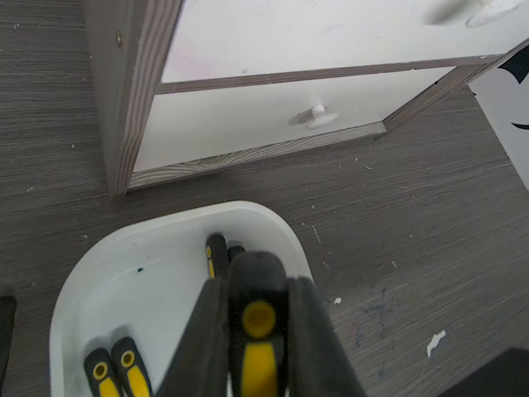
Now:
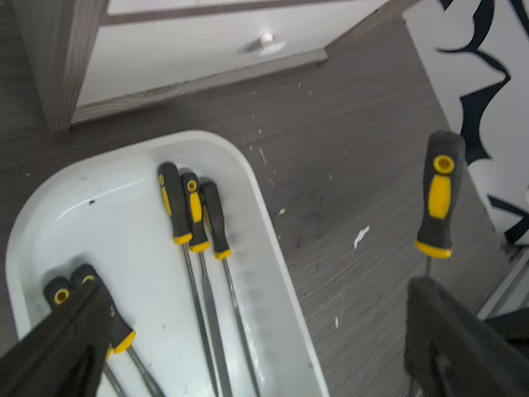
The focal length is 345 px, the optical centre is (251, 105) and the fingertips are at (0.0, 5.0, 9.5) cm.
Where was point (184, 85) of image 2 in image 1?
[236, 155]
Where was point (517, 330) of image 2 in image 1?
out of view
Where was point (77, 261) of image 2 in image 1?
[120, 332]
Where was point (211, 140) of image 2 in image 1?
[260, 213]
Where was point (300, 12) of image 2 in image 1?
[351, 83]
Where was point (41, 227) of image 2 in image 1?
[90, 292]
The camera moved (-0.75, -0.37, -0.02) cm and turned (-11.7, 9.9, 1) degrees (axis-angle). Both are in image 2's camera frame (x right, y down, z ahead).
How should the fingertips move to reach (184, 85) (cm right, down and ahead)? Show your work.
In image 1: (236, 155)
Lens distortion: small
With the camera's turn undone = (236, 155) rotated by (11.7, -9.9, -1) degrees = (176, 85)
Shift in x = 176 − 184 = -8 px, too small to triangulate
Depth by eye ≈ 31.0 cm
Right of the camera = (x − centre x) × depth / focal length = (184 − 251) × 31.0 / 345 = -6.0 cm
Down from the camera = (y − centre y) × depth / focal length = (85 − 105) × 31.0 / 345 = -1.8 cm
Offset = (right, down, depth) − fingertips = (-6.0, -1.8, 31.0) − (0.0, 5.0, 9.5) = (-6.0, -6.8, 21.5) cm
Is that point where the fingertips would close? no
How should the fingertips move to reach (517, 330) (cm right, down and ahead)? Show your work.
In image 1: out of view, so can't triangulate
Depth by eye ≈ 16.8 cm
Right of the camera ≈ 13.0 cm
Down from the camera ≈ 10.3 cm
Offset = (right, down, depth) − fingertips = (13.0, 10.3, 16.8) − (0.0, 5.0, 9.5) = (13.0, 5.3, 7.3) cm
Is that point where the fingertips would close? no
